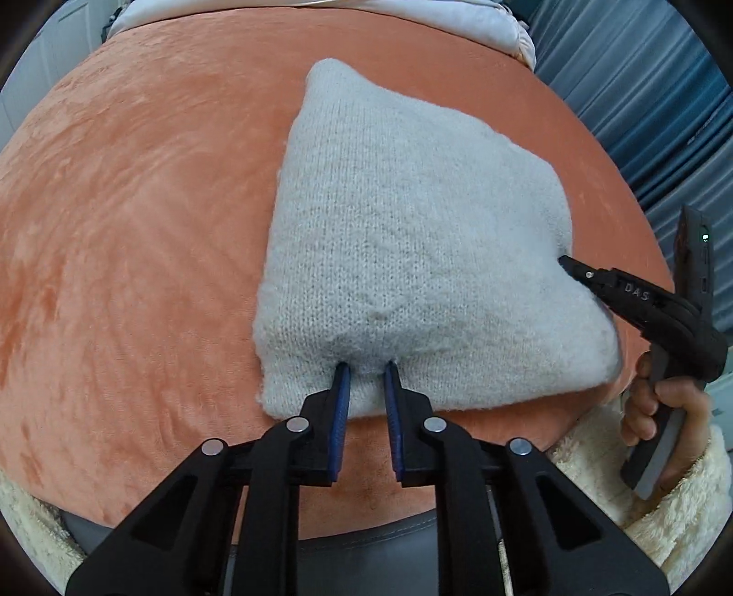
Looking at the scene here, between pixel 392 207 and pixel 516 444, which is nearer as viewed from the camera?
pixel 516 444

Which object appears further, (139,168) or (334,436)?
(139,168)

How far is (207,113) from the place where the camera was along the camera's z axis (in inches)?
7.78

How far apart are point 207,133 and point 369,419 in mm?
256

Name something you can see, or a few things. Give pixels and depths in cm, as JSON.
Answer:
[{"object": "orange plush bed cover", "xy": [137, 229], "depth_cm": 14.1}, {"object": "pale grey knitted sweater", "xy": [412, 257], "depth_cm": 12.1}]

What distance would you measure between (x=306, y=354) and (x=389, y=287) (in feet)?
0.143

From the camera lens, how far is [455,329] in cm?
12.5

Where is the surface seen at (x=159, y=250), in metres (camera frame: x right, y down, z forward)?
(-0.131, -0.031, 0.143)

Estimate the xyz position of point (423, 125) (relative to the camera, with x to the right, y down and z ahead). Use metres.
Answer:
(0.038, -0.113, 0.157)

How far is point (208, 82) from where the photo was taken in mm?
223

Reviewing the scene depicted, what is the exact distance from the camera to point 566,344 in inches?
5.70

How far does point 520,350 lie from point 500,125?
0.389m

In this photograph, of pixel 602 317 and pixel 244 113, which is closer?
pixel 602 317

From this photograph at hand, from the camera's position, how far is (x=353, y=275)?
113mm

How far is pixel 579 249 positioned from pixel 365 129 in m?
0.312

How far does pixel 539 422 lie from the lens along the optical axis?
178mm

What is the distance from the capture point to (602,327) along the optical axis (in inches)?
6.50

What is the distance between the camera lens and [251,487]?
0.051 m
